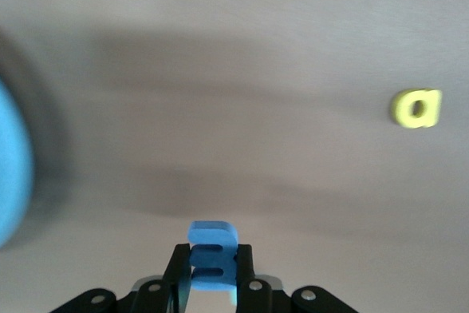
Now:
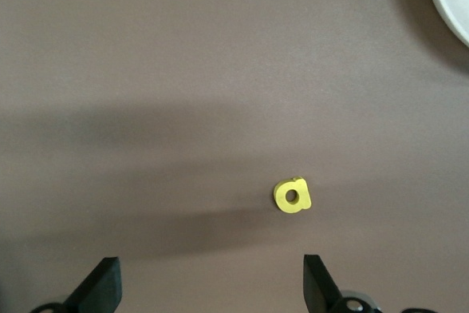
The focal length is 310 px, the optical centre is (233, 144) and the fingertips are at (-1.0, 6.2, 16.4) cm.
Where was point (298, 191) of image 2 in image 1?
[427, 103]
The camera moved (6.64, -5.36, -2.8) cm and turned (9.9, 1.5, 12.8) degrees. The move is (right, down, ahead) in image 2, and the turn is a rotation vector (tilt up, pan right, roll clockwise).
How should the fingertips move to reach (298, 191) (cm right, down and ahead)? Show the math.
Same point in image 1: (427, 103)
Lens distortion: small
Corrected for the turn = (427, 103) rotated by (-9.9, -1.5, -12.8) degrees = (405, 117)
Shift in x = 405 - 298 = 107 px
Pixels from centre = 405 - 233 = 172 px
Depth = (focal length * move right - pixels from centre * move ahead) / shift = (310 * 6.64 - 172 * (-2.8)) / 107 = (2058.4 - (-481.6)) / 107 = 2540 / 107 = 23.7 cm
Right of the camera = (x - centre x) * depth / focal length = (298 - 233) * 23.7 / 310 = 5.0 cm
Down from the camera = (y - centre y) * depth / focal length = (191 - 144) * 23.7 / 310 = 3.6 cm
From the fingertips = (right, down, depth) - fingertips = (5.0, 3.6, 23.7) - (-1.0, 6.2, 16.4) = (6.0, -2.6, 7.3) cm
Between the fingers? no
